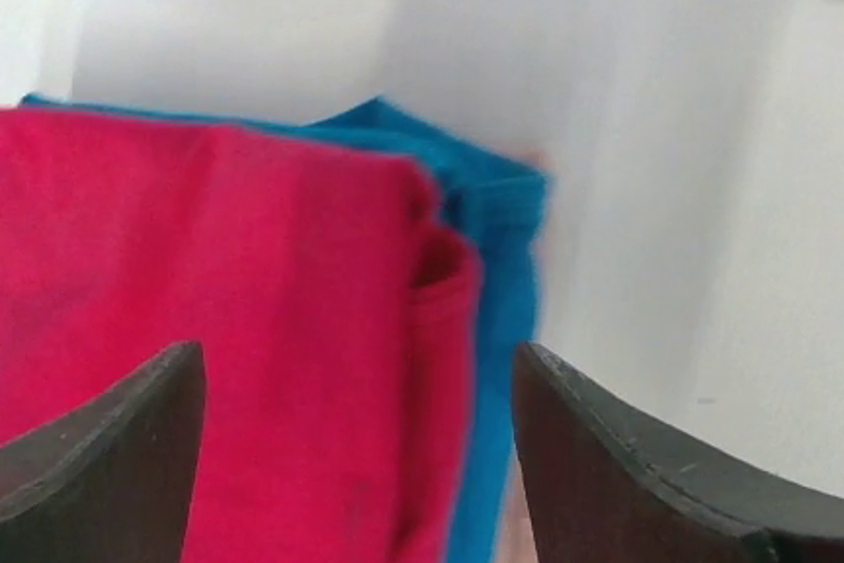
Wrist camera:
Query: gripper to the red shirt at (280, 386): go left or go right?
Result: Left
Query: How far forward of the tool tip is the red shirt at (280, 386), along the tool axis?
Result: 30 mm
